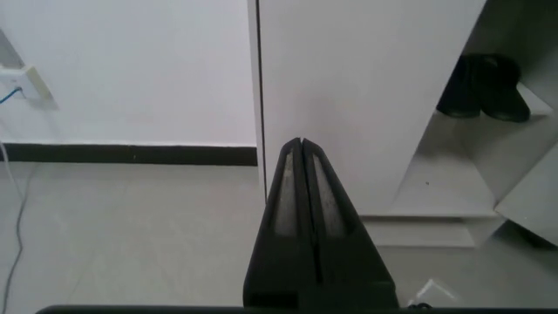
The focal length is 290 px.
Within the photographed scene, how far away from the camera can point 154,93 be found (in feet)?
2.516

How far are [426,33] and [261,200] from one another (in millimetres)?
607

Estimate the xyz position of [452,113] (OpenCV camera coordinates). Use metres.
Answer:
(0.306, -0.082, 0.502)

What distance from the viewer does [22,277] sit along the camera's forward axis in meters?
0.698

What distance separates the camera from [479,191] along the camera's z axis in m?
0.686

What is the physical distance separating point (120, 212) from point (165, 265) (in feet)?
0.743

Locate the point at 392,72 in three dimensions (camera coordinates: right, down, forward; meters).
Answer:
(0.156, -0.120, 0.392)

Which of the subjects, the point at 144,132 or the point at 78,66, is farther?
the point at 144,132

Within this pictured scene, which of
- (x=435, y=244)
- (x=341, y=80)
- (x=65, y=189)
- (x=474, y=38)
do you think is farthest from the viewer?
(x=65, y=189)

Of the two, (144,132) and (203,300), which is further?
(144,132)

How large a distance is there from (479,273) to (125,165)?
1.066 m

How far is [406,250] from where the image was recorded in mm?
757

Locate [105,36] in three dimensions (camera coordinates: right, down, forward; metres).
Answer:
(-0.399, -0.288, 0.660)

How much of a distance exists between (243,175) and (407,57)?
628 millimetres

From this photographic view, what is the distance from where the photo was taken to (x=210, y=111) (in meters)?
0.802

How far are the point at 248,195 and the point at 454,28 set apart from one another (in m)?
0.649

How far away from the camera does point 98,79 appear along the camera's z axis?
29.07 inches

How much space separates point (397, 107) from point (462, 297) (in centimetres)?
54.0

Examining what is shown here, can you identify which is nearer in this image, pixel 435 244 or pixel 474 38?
pixel 474 38

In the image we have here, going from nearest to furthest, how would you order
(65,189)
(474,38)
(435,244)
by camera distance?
1. (474,38)
2. (435,244)
3. (65,189)

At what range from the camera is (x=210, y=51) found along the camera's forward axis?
68.2 cm

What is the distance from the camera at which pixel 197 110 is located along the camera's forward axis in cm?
80.0

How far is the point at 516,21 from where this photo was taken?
2.010 feet
